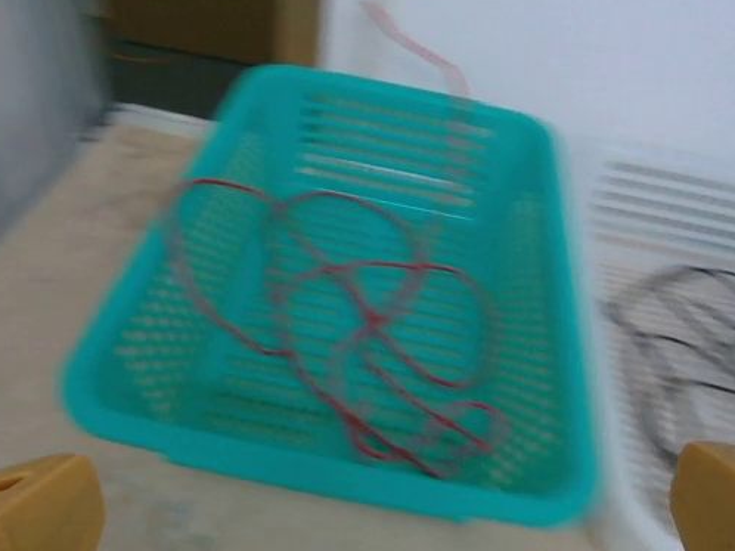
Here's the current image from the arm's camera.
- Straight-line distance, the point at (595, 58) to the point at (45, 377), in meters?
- roughly 0.542 m
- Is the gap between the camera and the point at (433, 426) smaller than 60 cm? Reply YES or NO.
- YES
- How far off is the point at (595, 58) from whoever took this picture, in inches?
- roughly 21.5 in
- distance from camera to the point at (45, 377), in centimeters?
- roughly 38.5 cm
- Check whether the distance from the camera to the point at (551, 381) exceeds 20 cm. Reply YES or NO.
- YES
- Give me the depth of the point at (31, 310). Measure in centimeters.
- roughly 41.8 cm
